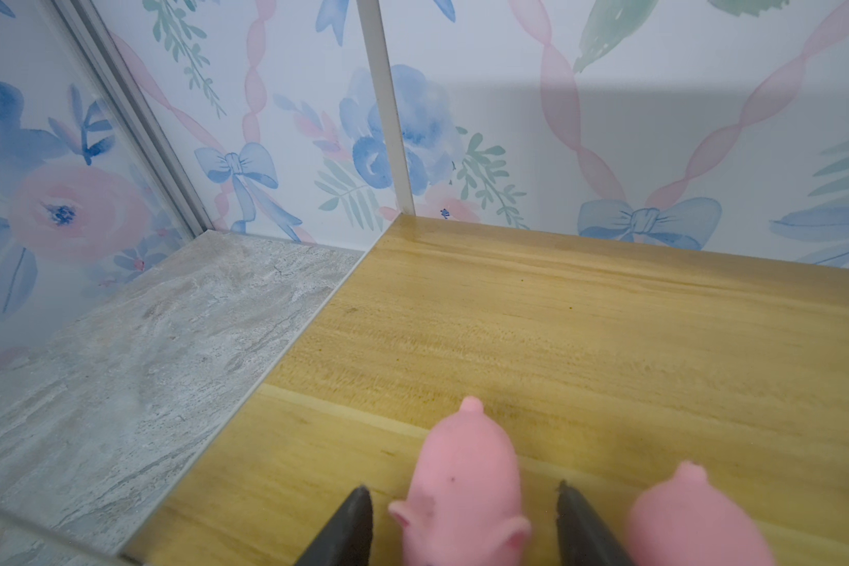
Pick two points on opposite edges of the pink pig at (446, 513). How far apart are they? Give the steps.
Real span ≈ 3.0 cm
Edges: (399, 523), (520, 499)
Span in the image = sqrt((520 - 399)^2 + (523 - 499)^2) = 123 px
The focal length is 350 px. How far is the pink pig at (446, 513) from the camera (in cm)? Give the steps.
Distance from the camera = focal length * real span / span in the image = 350 * 3.0 / 123 = 8.5 cm
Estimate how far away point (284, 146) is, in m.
0.475
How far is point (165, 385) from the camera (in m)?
0.352
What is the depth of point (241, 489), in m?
0.113
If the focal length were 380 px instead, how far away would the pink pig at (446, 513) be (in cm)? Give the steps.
Distance from the camera = focal length * real span / span in the image = 380 * 3.0 / 123 = 9.3 cm
